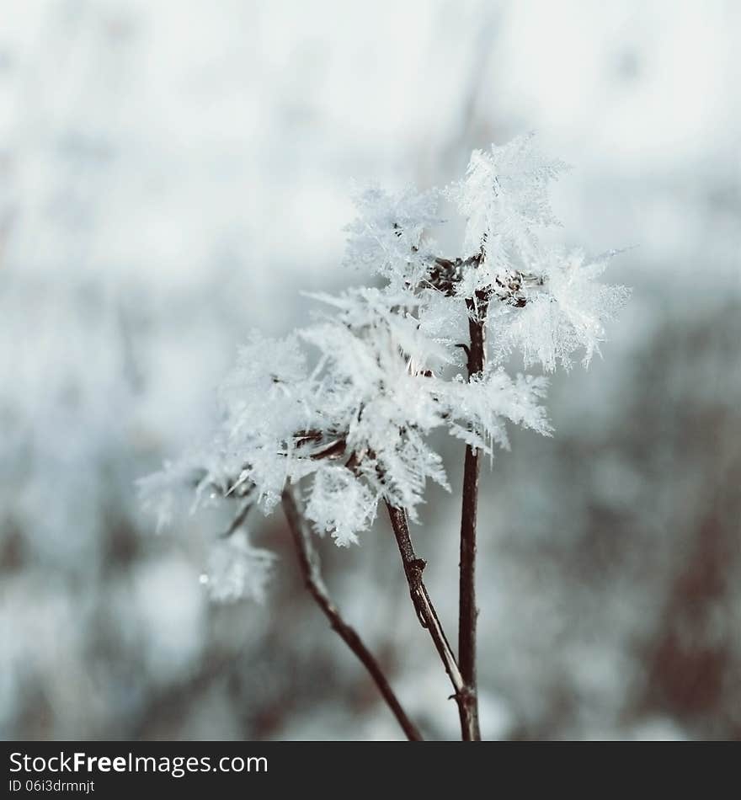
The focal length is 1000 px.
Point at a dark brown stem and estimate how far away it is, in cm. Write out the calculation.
Position in the image: (468, 538)
Edges: (468, 740), (482, 296)
Size in pixels = √((482 - 468)² + (740 - 296)²) = 444 px
Physical size ≈ 5.4 cm
Depth = focal length · physical size / size in pixels = 1000 · 5.4 / 444 = 12.2 cm
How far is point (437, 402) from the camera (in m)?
0.11
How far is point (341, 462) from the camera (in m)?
0.11
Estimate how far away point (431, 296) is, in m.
0.12
